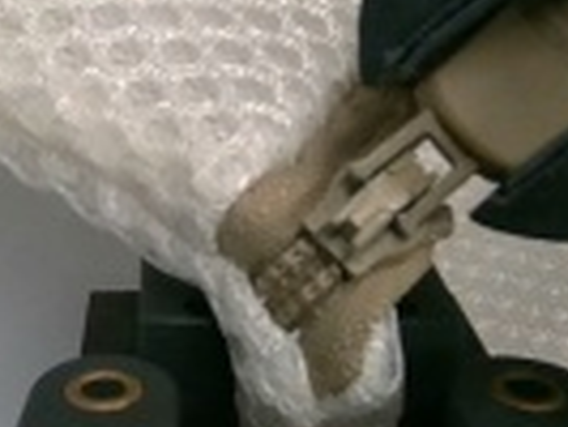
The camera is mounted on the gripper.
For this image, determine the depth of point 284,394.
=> Approx. 6.1 centimeters.
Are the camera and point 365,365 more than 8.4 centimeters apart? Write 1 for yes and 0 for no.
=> 0
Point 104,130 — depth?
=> Approx. 6.2 centimeters.
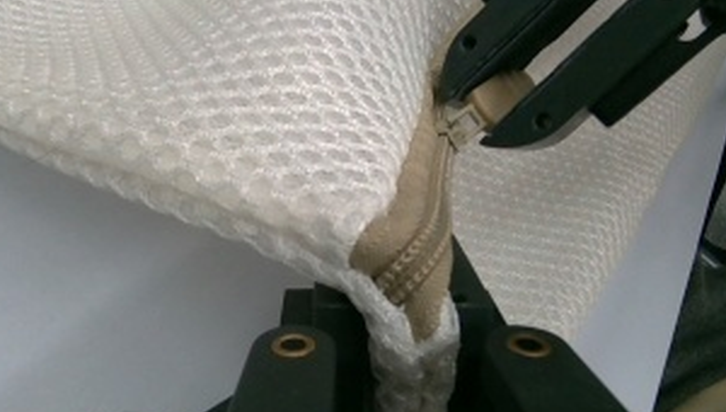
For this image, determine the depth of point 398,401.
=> Approx. 7.7 centimeters.
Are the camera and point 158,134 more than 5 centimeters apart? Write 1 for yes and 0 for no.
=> 1
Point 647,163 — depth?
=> Approx. 17.9 centimeters.
